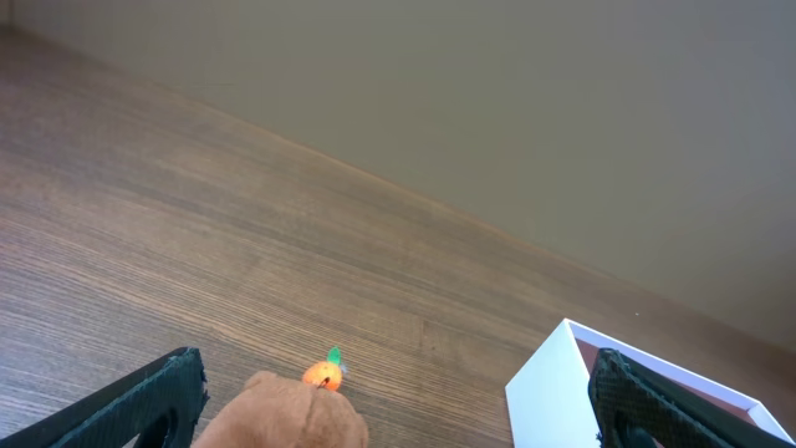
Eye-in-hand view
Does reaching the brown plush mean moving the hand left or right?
left
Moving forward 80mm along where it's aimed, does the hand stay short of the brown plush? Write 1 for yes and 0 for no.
0
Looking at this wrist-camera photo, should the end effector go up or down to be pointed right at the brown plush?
down
